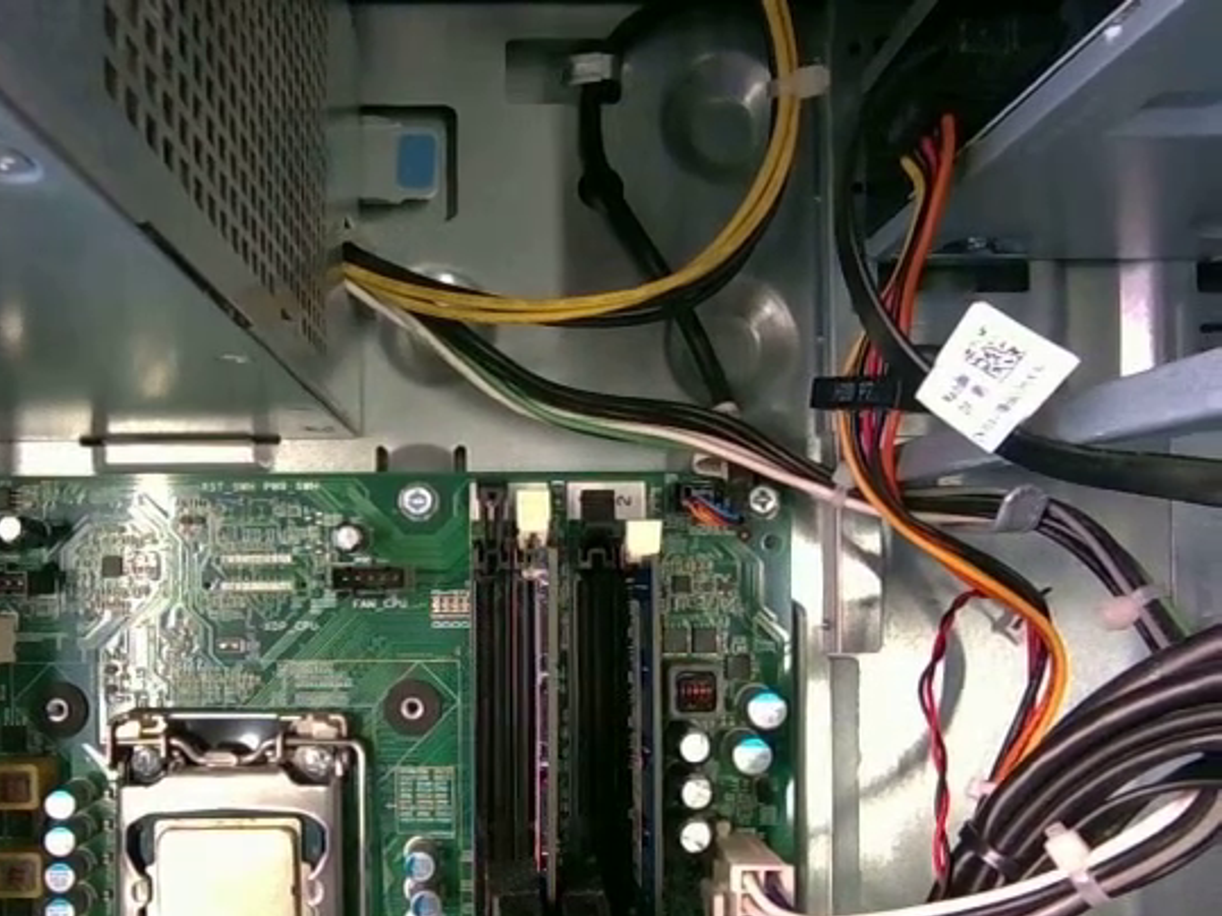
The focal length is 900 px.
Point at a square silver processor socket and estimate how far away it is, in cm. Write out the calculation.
Location: (227, 905)
Opposite edges: (149, 901), (301, 896)
Span in pixels = sqrt((301 - 149)^2 + (901 - 896)^2) = 152 px
True span: about 3.1 cm
Distance = focal length * true span / span in pixels = 900 * 3.1 / 152 = 18.4 cm
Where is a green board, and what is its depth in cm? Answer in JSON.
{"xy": [187, 599], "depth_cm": 18.9}
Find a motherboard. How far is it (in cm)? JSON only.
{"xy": [137, 749], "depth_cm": 18.5}
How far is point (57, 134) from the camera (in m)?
0.060
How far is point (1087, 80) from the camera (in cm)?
12.4
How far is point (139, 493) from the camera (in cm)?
19.0
